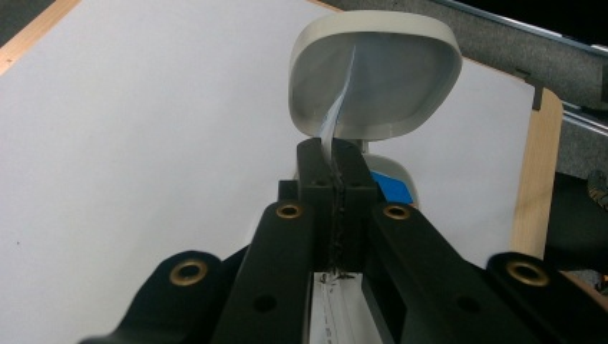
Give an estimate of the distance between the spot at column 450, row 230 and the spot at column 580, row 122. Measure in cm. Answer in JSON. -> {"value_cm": 121.9}
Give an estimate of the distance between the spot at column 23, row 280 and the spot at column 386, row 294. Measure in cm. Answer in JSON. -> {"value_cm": 28.9}
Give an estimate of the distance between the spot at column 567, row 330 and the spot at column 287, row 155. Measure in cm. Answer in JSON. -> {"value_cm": 25.2}
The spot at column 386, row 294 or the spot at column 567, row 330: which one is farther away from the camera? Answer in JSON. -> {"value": "spot at column 386, row 294"}
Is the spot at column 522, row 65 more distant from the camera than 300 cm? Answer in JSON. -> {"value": false}
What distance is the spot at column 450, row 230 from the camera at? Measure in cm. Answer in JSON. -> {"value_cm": 27.6}
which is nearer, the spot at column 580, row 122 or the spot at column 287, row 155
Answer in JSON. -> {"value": "spot at column 287, row 155"}
